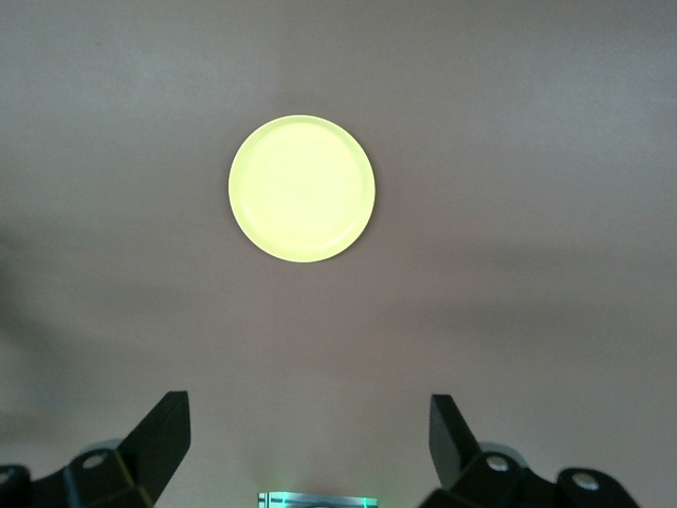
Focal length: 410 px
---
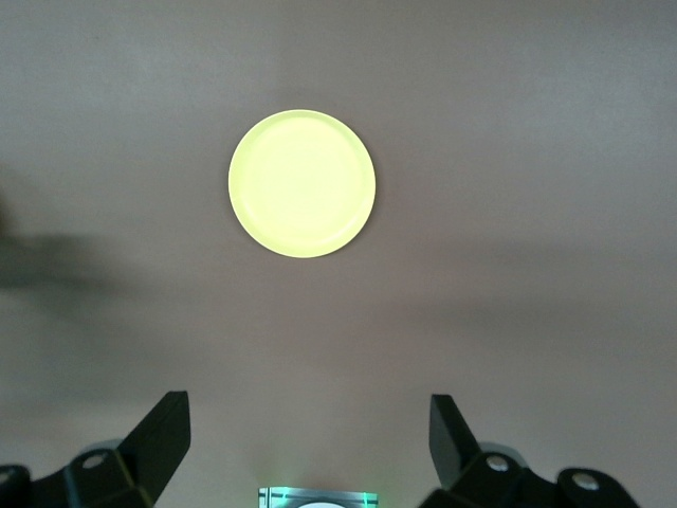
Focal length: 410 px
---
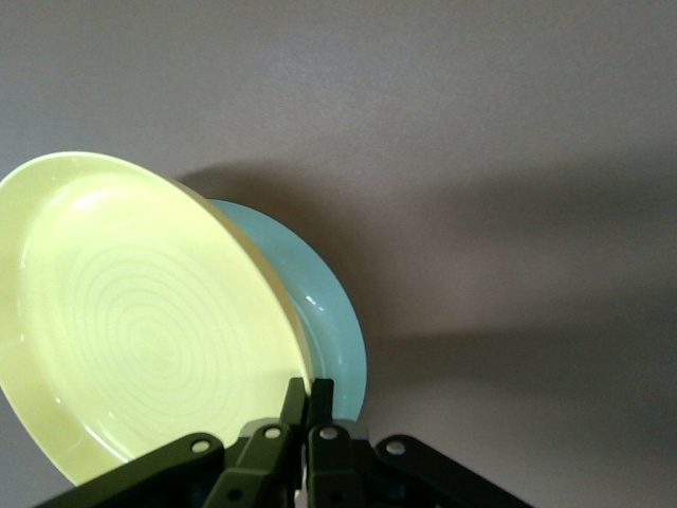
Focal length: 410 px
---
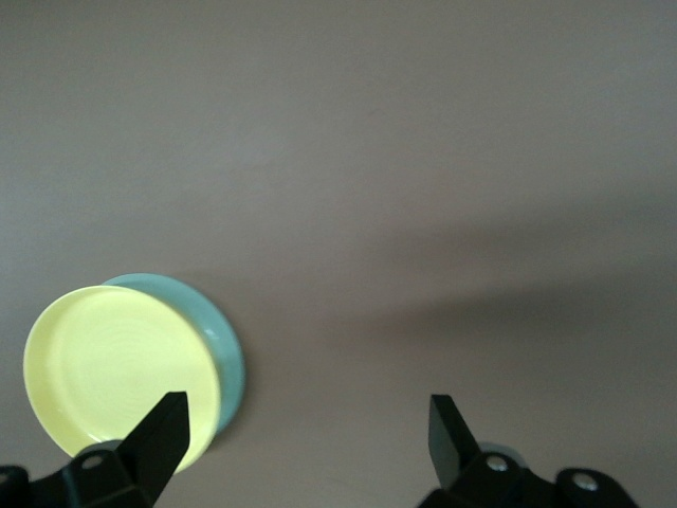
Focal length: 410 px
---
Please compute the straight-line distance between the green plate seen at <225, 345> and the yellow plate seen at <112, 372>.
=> 10.3 centimetres.
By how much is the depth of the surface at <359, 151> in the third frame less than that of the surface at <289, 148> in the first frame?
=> 31.9 centimetres.
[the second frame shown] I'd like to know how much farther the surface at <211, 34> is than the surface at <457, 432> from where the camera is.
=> 36.8 centimetres.
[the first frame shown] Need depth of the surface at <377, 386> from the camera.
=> 57.9 centimetres.
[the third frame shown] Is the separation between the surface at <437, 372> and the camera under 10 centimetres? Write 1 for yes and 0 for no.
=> 0
